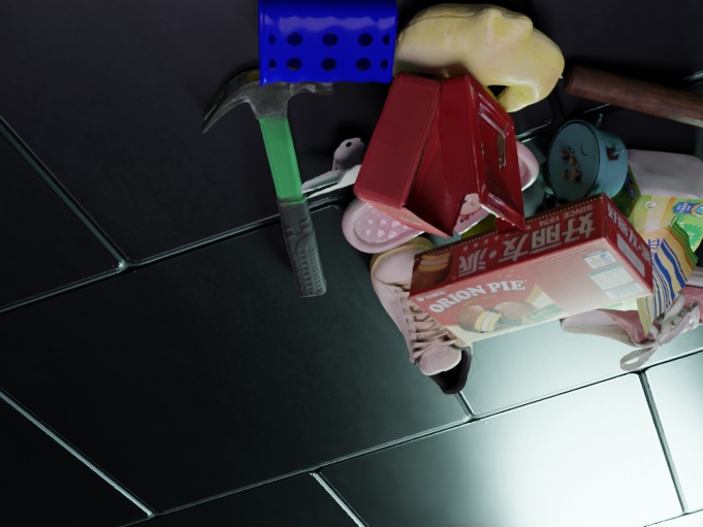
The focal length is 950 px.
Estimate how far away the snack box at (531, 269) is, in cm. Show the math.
Opposite edges: (410, 300), (642, 237)
Actual span across the line of sight ≈ 25.2 cm
Span in the image = √((642 − 410)² + (300 − 237)²) = 240 px
Depth = focal length × actual span ÷ span in the image = 950 × 25.2 ÷ 240 = 99.8 cm
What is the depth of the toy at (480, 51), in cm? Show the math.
Opposite edges: (404, 26), (559, 80)
Actual span across the line of sight ≈ 15.2 cm
Span in the image = √((559 − 404)² + (80 − 26)²) = 164 px
Depth = focal length × actual span ÷ span in the image = 950 × 15.2 ÷ 164 = 88.0 cm
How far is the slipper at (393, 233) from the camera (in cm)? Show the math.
Opposite edges: (344, 237), (539, 169)
Actual span across the line of sight ≈ 21.9 cm
Span in the image = √((539 − 344)² + (237 − 169)²) = 207 px
Depth = focal length × actual span ÷ span in the image = 950 × 21.9 ÷ 207 = 100.5 cm
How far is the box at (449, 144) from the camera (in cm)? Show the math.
Opposite edges: (353, 184), (520, 184)
Actual span across the line of sight ≈ 15.6 cm
Span in the image = 520 − 353 = 167 px
Depth = focal length × actual span ÷ span in the image = 950 × 15.6 ÷ 167 = 88.7 cm
